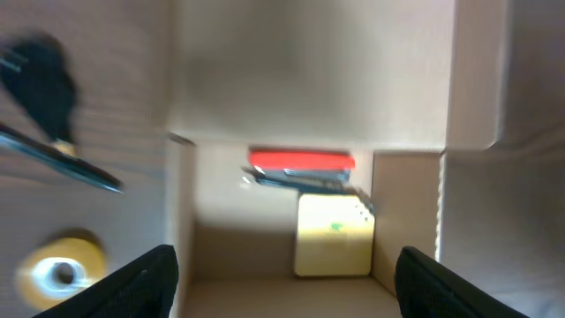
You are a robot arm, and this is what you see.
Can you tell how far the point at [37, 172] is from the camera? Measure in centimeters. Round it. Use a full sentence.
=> The camera sees the point at [37, 172] at a depth of 24 centimeters.
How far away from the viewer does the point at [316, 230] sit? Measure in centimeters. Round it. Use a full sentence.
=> From the lens, the point at [316, 230] is about 28 centimeters away.
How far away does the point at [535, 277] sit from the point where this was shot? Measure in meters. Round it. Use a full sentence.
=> The range from the camera to the point at [535, 277] is 0.36 meters.
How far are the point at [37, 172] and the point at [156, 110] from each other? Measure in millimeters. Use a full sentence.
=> Going straight from the point at [37, 172] to the point at [156, 110] covers 111 millimeters.
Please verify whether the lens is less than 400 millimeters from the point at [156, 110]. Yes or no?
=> Yes.
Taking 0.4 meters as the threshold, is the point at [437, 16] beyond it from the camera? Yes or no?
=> No.
